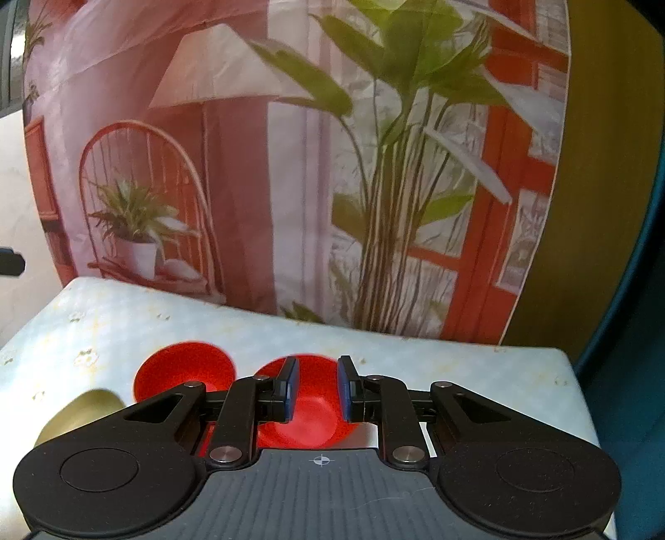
[INFO] camera range to the spot at (402, 251): 43 cm.
[INFO] range to the spot at (357, 413): 10 cm.
[INFO] camera-to-spot at (389, 127) distance: 35 cm.
[INFO] estimated depth of the spot at (396, 369): 39 cm.
